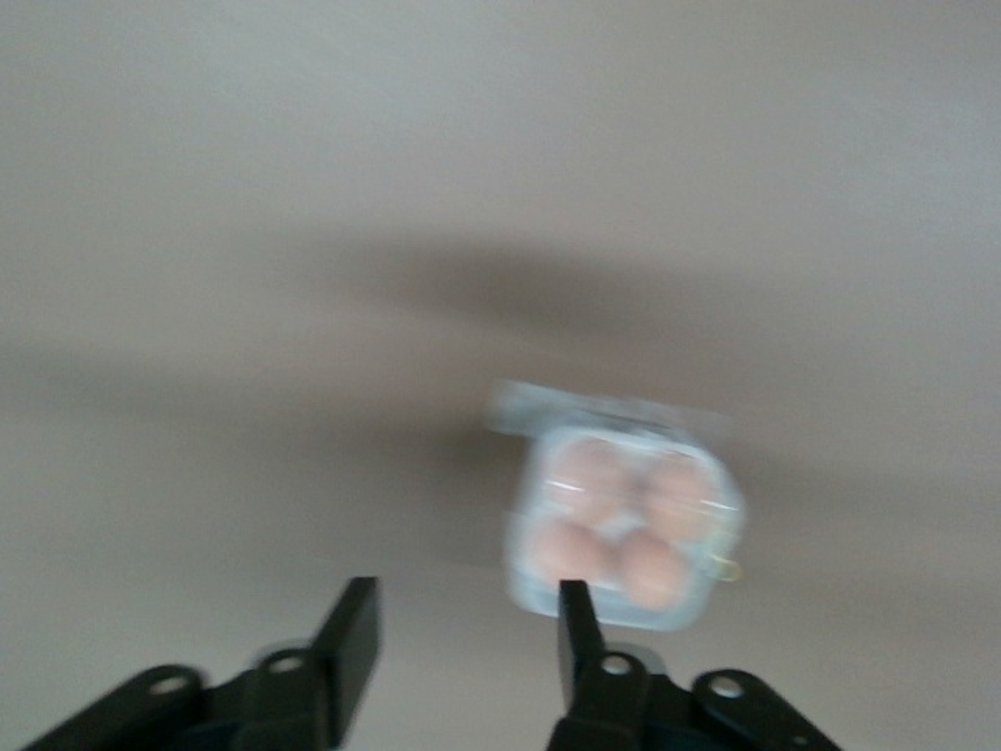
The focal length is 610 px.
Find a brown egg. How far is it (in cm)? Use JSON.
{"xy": [651, 570], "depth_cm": 34.0}
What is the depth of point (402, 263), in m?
0.302
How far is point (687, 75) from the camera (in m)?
0.283
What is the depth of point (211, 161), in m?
0.278
